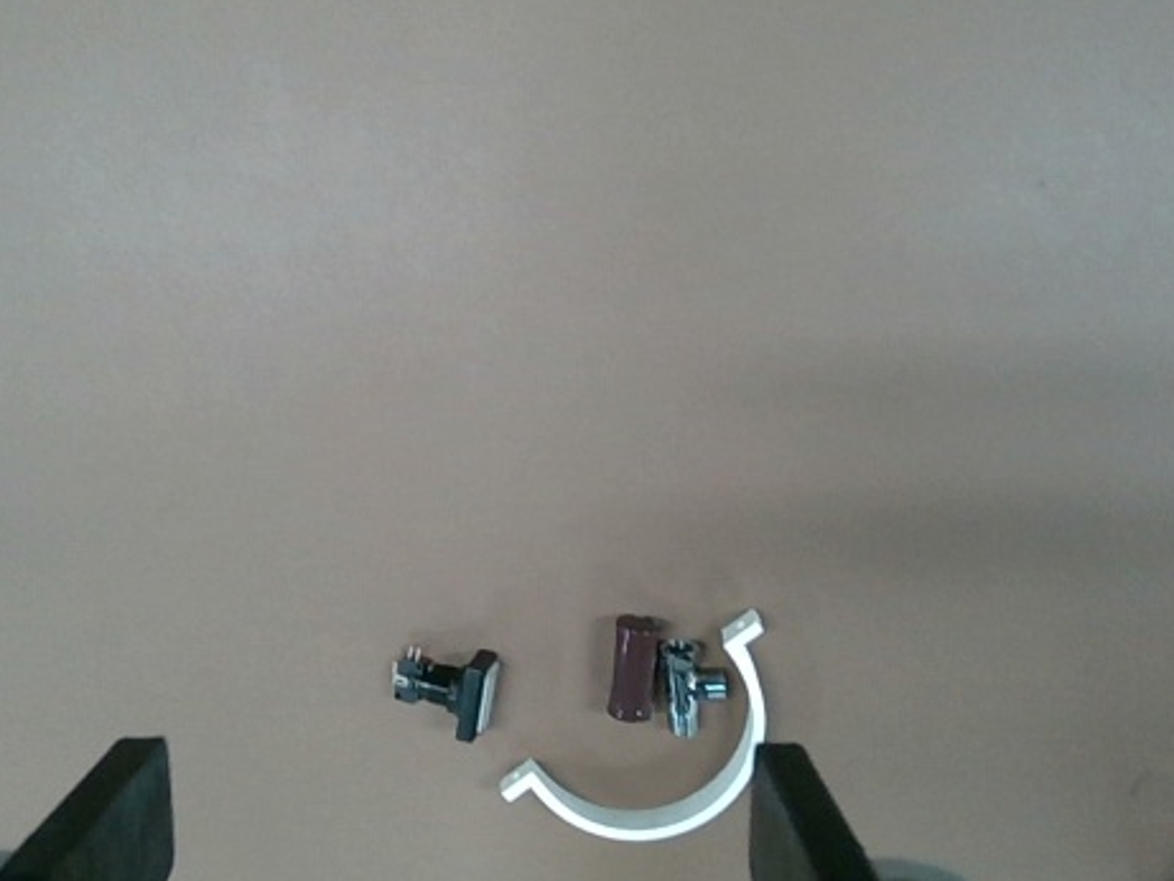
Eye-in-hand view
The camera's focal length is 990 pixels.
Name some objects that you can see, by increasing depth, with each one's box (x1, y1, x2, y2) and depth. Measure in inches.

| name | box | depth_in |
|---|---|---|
| dark brown cylinder | [606, 616, 660, 723] | 23.9 |
| silver metal fitting | [660, 639, 728, 738] | 24.1 |
| black metal connector | [392, 647, 502, 741] | 24.2 |
| white curved plastic part | [499, 609, 767, 843] | 24.6 |

